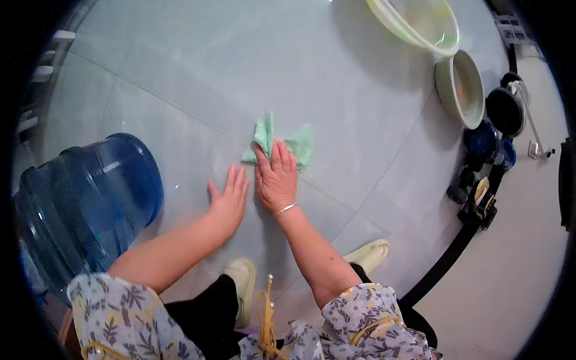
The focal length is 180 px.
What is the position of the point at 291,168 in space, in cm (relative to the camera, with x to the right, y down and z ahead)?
(-0.3, -3.7, 40.7)

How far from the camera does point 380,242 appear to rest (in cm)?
52.5

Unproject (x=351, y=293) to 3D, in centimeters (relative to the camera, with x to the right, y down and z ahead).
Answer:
(8.7, 16.1, 23.0)

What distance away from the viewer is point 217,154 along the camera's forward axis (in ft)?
1.27

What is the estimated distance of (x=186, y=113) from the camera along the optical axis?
1.131 ft

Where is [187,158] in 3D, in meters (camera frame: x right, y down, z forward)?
(-0.246, -0.062, 0.377)

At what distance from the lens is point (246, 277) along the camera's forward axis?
474 mm

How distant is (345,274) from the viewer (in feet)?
0.89

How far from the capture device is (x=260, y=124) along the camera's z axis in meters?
0.37

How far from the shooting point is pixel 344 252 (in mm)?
564

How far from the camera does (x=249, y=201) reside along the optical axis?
0.44 meters

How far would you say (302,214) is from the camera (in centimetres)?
39.7

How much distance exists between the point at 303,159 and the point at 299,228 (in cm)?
15.9
